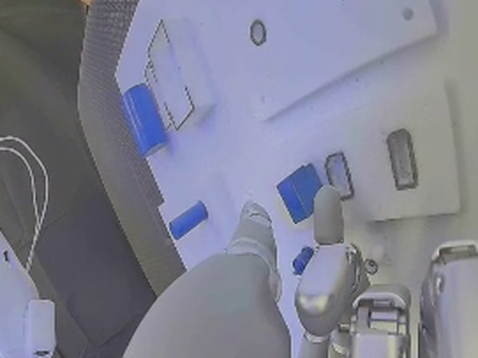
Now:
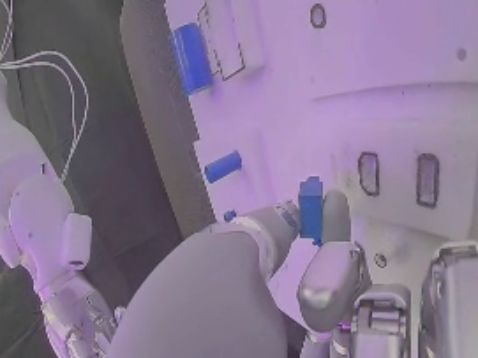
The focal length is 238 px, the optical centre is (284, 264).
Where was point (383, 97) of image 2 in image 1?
[338, 91]
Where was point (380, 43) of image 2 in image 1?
[324, 35]
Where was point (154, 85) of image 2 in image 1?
[114, 159]
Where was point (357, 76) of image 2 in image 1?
[307, 78]
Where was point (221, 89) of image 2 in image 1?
[176, 141]
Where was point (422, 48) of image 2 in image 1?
[367, 23]
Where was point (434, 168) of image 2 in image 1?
[407, 144]
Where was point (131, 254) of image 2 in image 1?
[116, 339]
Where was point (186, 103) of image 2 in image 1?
[146, 168]
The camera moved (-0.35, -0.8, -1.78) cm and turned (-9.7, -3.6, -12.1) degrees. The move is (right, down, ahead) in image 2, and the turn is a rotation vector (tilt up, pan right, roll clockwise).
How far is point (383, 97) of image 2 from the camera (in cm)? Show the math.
Match in image 1: (338, 91)
Lens distortion: too large to triangulate
Depth by eye: about 11.3 cm
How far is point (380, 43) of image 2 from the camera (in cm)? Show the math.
Match in image 1: (324, 35)
Lens distortion: too large to triangulate
Depth by eye: about 9.4 cm
